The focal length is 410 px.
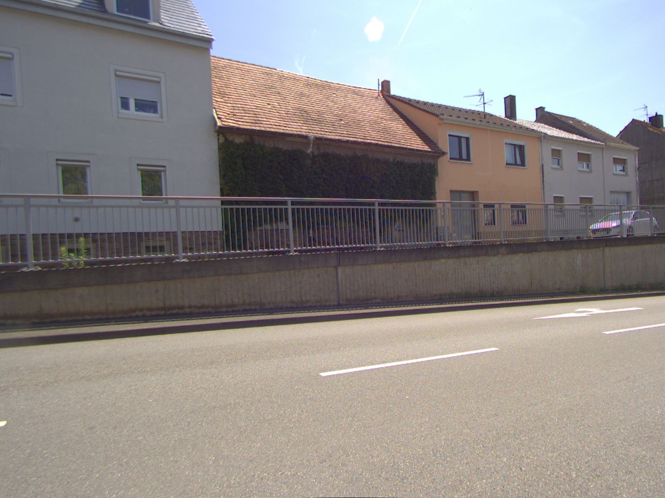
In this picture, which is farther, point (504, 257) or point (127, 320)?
point (504, 257)

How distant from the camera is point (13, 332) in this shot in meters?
6.81

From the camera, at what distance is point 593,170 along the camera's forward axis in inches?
1123

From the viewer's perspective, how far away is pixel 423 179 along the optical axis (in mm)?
20156

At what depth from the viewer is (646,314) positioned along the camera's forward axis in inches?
374

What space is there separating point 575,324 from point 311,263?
5.93 meters

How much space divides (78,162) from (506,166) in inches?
828

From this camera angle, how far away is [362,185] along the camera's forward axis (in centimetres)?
1836

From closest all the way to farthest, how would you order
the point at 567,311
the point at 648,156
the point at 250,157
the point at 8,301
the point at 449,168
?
the point at 8,301 → the point at 567,311 → the point at 250,157 → the point at 449,168 → the point at 648,156

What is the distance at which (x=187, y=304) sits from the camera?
8.71m

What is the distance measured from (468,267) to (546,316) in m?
3.39

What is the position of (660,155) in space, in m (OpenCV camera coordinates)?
(32.24, -8.86, 38.56)

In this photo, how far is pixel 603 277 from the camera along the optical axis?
624 inches

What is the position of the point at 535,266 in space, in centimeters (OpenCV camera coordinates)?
(707, 59, 1387)

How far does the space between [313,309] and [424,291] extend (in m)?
3.87

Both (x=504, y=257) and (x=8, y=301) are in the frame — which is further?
(x=504, y=257)

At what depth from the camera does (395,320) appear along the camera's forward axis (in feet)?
28.0

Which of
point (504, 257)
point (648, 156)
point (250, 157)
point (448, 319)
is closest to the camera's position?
point (448, 319)

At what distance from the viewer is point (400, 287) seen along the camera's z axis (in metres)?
11.3

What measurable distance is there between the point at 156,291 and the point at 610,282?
655 inches

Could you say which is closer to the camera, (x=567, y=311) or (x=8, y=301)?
(x=8, y=301)

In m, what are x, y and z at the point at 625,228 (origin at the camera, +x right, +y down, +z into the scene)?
(12.56, -0.87, 16.86)

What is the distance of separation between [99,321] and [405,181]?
1487cm
